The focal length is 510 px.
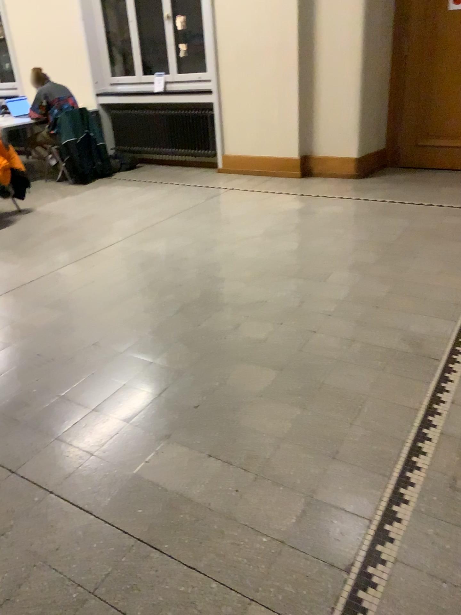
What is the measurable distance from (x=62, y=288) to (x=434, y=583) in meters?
2.73

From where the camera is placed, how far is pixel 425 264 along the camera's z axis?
3.34m

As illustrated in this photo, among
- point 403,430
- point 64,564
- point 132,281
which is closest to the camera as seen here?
point 64,564

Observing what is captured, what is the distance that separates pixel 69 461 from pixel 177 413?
0.45 metres

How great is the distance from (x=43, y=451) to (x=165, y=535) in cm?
66

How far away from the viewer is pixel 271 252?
12.2 ft

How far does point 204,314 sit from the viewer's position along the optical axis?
9.50 ft

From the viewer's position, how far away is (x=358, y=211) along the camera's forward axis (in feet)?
14.6

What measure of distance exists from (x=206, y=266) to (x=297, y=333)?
112 cm

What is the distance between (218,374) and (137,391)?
0.37 meters

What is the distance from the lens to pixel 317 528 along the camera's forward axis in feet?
5.13

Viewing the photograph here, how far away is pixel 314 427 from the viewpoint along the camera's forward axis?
198 centimetres

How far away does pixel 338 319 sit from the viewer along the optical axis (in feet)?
8.98

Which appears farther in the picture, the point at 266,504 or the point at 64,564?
the point at 266,504

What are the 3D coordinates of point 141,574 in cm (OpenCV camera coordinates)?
(-25, 78, 147)

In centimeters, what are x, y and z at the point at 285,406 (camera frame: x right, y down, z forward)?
(23, 43, 211)

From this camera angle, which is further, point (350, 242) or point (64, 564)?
point (350, 242)

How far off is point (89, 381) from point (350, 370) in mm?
1199

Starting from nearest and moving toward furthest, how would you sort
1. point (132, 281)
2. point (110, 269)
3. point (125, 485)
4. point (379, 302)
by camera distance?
point (125, 485)
point (379, 302)
point (132, 281)
point (110, 269)

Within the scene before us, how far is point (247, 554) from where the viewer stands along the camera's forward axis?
1.50 metres

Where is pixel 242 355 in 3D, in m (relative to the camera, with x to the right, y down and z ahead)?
(0.06, 0.27, 2.48)

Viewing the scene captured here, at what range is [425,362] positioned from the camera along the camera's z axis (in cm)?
231
